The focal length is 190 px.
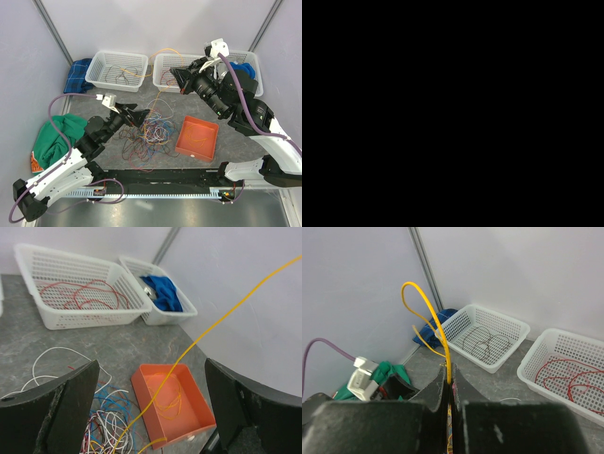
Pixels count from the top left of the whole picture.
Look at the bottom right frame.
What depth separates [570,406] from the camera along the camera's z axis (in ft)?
1.640

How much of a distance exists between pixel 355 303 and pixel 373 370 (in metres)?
0.487

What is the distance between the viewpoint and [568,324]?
0.686 m

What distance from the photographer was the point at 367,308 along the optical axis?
2.489ft

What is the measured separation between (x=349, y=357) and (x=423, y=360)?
32.1cm

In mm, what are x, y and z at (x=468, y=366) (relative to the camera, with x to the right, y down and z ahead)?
(72, 109, 798)

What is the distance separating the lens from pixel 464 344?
0.887m

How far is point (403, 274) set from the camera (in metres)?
0.839

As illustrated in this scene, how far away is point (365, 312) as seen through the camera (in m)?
0.754

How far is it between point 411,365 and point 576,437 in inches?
34.96

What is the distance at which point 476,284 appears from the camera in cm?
82.2

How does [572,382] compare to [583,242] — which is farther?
[572,382]

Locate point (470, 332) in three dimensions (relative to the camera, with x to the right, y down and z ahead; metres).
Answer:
(0.091, -0.041, 0.929)

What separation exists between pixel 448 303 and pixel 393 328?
336 millimetres

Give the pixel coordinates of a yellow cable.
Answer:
(425, 307)

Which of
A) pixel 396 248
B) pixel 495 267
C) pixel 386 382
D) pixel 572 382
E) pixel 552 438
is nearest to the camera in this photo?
pixel 552 438

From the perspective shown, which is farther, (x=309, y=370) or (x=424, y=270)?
(x=424, y=270)

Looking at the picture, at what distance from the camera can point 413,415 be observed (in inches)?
1.27
